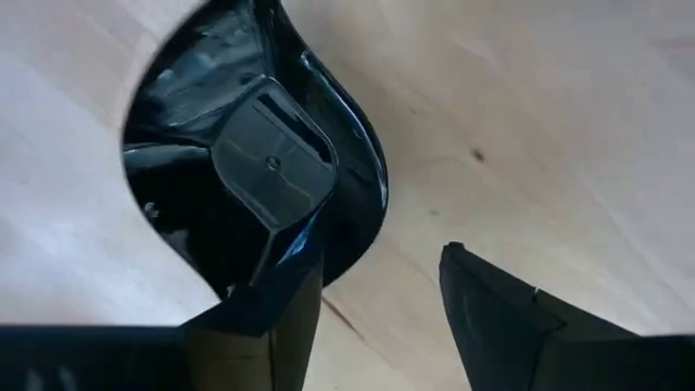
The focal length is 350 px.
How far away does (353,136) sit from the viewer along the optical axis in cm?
11.0

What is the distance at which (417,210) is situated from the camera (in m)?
0.124

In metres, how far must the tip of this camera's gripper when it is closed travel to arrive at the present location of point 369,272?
0.031

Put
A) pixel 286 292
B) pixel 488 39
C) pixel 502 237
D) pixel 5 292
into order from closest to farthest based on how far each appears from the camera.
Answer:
pixel 286 292
pixel 488 39
pixel 502 237
pixel 5 292

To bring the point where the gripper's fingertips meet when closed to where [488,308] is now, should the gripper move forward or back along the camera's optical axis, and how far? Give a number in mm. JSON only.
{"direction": "back", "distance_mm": 35}

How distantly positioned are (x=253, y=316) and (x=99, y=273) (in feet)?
0.530

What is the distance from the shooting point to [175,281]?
167 millimetres

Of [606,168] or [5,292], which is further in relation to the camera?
[5,292]

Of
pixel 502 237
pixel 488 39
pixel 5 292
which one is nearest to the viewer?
pixel 488 39

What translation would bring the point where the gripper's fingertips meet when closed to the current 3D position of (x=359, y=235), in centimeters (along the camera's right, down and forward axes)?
(-0.7, -0.7, 0.8)

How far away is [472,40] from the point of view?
9.9 cm

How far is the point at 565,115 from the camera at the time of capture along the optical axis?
0.331ft

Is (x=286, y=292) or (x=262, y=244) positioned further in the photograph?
(x=262, y=244)

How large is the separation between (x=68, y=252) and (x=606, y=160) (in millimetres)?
233

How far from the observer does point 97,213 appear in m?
0.161

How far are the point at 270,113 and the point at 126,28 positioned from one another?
0.209 feet

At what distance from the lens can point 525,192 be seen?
0.112 meters

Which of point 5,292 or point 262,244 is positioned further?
point 5,292

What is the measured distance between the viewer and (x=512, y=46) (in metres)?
0.097

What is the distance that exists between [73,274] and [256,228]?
132 mm

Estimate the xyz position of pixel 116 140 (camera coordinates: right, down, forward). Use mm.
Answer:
(-96, -24, 143)

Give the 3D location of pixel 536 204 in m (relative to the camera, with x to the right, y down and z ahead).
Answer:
(0.060, 0.002, 0.113)

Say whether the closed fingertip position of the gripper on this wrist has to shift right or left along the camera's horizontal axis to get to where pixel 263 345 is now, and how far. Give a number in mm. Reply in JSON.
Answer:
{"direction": "left", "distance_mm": 24}

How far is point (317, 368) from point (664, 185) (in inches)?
5.94

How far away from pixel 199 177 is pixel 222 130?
0.060 feet

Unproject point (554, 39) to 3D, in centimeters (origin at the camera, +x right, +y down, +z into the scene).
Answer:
(5.5, -4.3, 9.4)

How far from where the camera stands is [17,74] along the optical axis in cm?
14.1
